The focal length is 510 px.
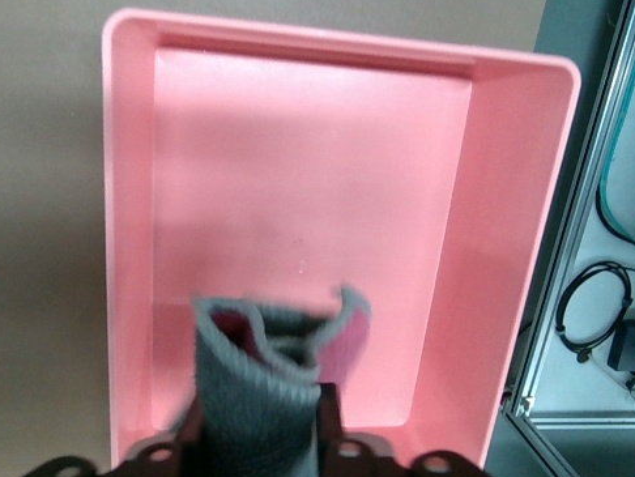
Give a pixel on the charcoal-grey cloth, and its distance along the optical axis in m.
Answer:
(255,405), 0.128 m

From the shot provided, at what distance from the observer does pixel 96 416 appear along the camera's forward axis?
0.40 meters

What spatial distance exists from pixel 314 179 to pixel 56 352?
23.1cm

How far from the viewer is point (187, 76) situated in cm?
32.2

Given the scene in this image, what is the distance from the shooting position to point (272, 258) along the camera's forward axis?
0.38 meters

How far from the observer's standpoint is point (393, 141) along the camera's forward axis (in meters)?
0.36

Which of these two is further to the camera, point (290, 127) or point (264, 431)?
point (290, 127)

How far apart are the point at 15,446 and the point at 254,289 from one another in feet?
0.75

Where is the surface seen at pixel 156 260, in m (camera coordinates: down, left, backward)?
(0.016, 0.116, -0.362)

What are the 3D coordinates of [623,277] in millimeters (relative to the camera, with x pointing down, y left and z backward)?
(96, -751, -1257)

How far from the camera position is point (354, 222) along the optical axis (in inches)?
14.90

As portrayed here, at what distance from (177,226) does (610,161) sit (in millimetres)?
1110

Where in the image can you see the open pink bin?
(455,235)

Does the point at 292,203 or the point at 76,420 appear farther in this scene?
the point at 76,420

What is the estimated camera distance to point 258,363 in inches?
5.42

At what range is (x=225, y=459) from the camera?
13.2 centimetres

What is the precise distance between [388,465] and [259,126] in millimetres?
263

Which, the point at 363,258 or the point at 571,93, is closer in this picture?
the point at 571,93

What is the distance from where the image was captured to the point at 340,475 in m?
0.11
